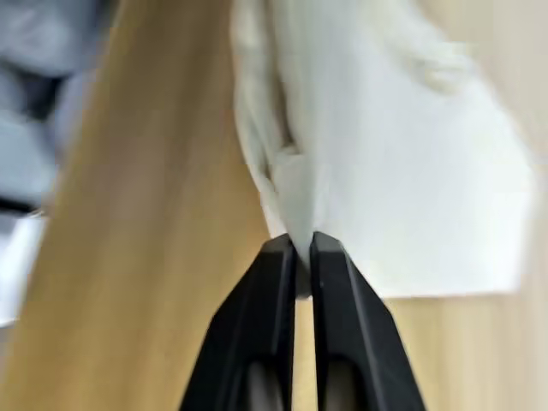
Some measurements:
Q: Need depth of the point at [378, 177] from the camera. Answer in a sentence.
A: Along the camera's viewing axis, the point at [378, 177] is 7.0 inches out.
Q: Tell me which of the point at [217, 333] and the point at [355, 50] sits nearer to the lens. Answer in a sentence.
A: Looking at the point at [217, 333] and the point at [355, 50], what sits nearer the lens is the point at [217, 333].
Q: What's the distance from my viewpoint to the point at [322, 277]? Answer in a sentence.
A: The range from the camera to the point at [322, 277] is 2.7 inches.
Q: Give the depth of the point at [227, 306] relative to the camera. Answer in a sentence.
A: The point at [227, 306] lies at roughly 2.5 inches from the camera.
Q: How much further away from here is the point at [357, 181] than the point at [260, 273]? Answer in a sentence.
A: Along the depth axis, the point at [357, 181] lies beyond the point at [260, 273] by 3.8 inches.
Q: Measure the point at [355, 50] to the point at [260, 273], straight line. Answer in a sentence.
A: A string stretched from the point at [355, 50] to the point at [260, 273] would measure 6.7 inches.
